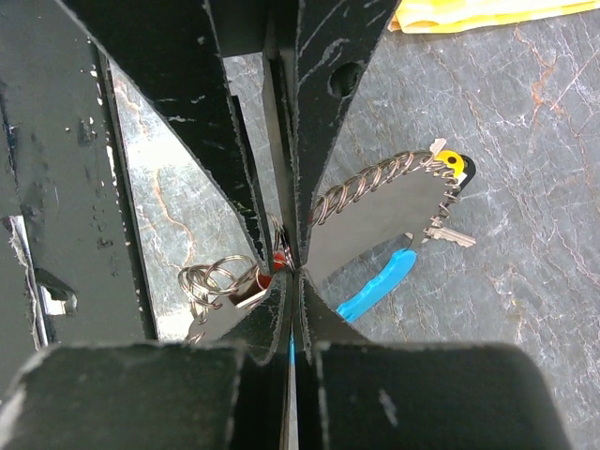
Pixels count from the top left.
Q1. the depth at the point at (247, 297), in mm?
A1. It's about 154 millimeters away.

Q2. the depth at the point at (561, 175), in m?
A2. About 0.267 meters.

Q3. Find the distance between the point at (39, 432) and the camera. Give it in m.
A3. It's roughly 0.029 meters from the lens.

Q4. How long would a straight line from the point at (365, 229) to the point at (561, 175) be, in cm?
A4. Roughly 17.9 centimeters in a straight line.

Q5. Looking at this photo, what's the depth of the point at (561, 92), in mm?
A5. About 268 millimeters.

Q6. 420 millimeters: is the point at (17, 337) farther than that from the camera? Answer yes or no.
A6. No

